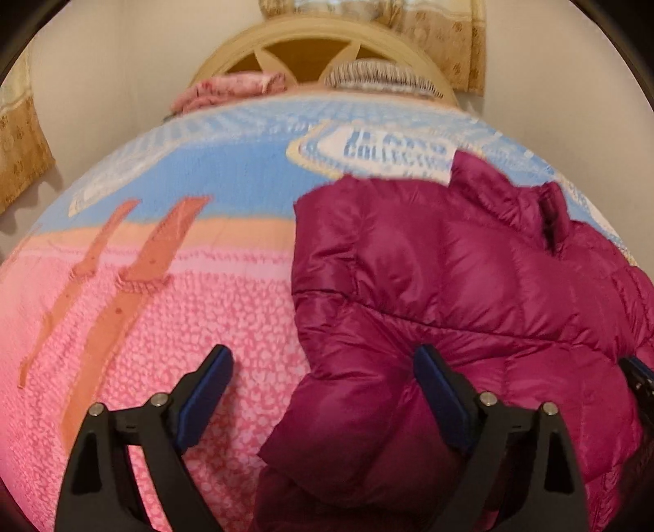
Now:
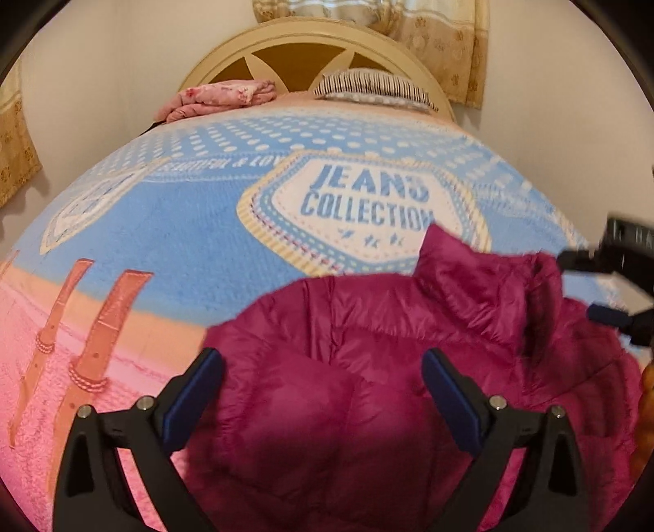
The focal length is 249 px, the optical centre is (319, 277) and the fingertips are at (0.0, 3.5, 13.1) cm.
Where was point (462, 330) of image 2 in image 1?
[496, 219]
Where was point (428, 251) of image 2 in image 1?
[458, 166]
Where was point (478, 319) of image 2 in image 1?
[505, 213]
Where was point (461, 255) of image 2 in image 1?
[485, 169]
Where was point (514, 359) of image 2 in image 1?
[540, 247]
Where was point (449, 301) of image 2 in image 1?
[481, 198]
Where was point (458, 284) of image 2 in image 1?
[485, 186]
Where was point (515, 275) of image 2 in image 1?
[528, 191]
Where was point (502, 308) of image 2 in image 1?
[522, 209]
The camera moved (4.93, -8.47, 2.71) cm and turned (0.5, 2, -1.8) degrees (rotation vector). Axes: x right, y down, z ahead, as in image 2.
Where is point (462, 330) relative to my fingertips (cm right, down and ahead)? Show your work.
Match in image 1: (496, 219)
Lens distortion: too large to triangulate
Estimated depth: about 15.5 cm
Right of the camera: about 10.3 cm
Down from the camera: about 3.8 cm
Offset = (right, down, depth) - fingertips = (10.3, 3.8, 15.5) - (0.0, 3.5, 13.1) = (10.3, 0.3, 2.4) cm
Is that point where the fingertips would close? no
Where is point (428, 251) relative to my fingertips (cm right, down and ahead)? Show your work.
Match in image 1: (458, 166)
Lens distortion: too large to triangulate
Estimated depth: about 18.4 cm
Right of the camera: about 8.6 cm
Down from the camera: about -2.1 cm
Offset = (right, down, depth) - fingertips = (8.6, -2.1, 18.4) - (0.0, 3.5, 13.1) = (8.6, -5.6, 5.3) cm
Is that point where the fingertips would close? no
